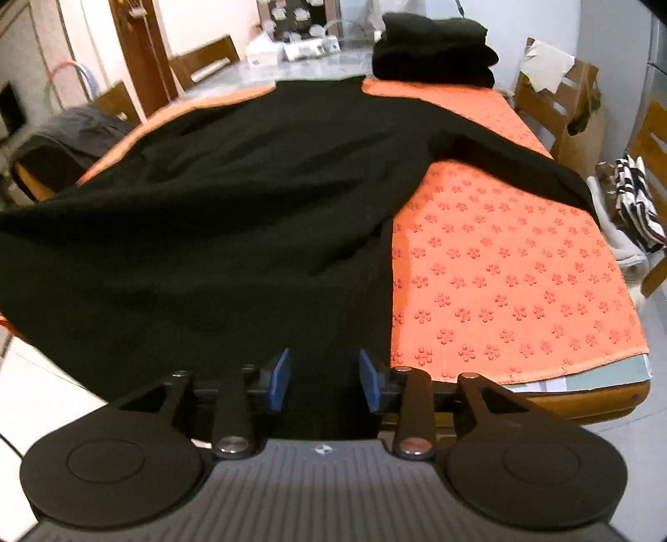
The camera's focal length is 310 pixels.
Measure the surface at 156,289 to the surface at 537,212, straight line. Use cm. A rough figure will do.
35
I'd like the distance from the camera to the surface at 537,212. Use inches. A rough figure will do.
10
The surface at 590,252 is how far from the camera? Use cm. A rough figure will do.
21
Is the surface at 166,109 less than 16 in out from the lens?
No
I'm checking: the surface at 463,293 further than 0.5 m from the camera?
No
